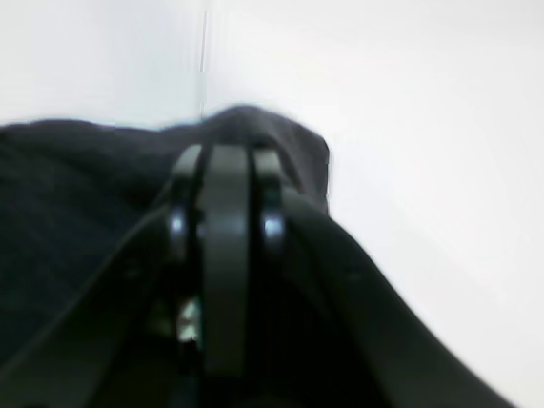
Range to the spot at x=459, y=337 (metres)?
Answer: About 0.224m from the camera.
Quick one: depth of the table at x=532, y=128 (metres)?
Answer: Somewhere near 0.244m.
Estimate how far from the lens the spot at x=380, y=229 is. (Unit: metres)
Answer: Approximately 0.236m.
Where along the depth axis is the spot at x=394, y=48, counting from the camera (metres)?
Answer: Roughly 0.255m from the viewpoint.
